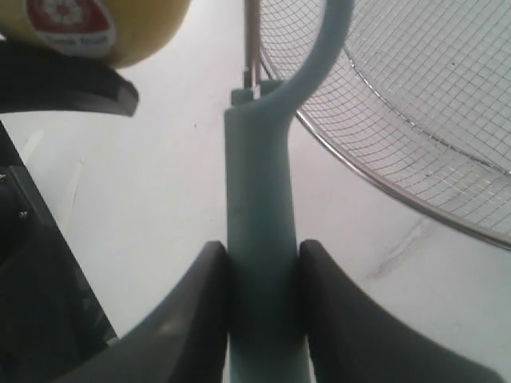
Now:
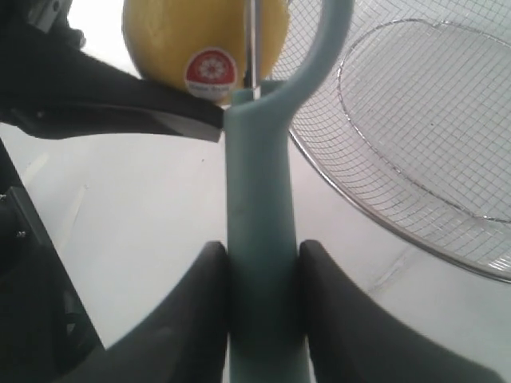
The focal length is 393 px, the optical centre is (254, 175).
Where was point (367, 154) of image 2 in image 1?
[375, 106]
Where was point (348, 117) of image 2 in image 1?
[352, 63]
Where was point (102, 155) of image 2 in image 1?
[94, 127]
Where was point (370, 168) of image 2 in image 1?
[379, 123]
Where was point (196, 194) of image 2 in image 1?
[189, 164]
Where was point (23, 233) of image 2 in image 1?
[25, 213]
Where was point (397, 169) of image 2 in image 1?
[411, 122]
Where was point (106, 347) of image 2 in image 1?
on the gripper
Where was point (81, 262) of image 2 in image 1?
[82, 240]
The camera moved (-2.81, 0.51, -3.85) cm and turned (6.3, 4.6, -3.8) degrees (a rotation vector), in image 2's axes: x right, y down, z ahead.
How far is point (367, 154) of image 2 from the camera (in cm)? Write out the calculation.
Match in image 1: (375, 106)
Lens distortion: small
Corrected for the turn = (375, 106) rotated by (-6.3, -4.6, 3.8) degrees = (343, 158)
Shift in x = 343 - 367 = -24 px
Pixels from centre = 343 - 254 = 89 px
Depth = (focal length * move right - pixels from centre * move ahead) / shift = (393 * (-2.81) - 89 * (-3.85)) / (-24) = (-1104.33 - (-342.65)) / (-24) = -761.68 / (-24) = 31.7 cm
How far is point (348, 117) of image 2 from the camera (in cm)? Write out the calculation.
Match in image 1: (352, 63)
Lens distortion: small
Corrected for the turn = (352, 63) rotated by (-6.3, -4.6, 3.8) degrees = (323, 115)
Shift in x = 323 - 348 = -25 px
Pixels from centre = 323 - 254 = 69 px
Depth = (focal length * move right - pixels from centre * move ahead) / shift = (393 * (-2.81) - 69 * (-3.85)) / (-25) = (-1104.33 - (-265.65)) / (-25) = -838.68 / (-25) = 33.5 cm
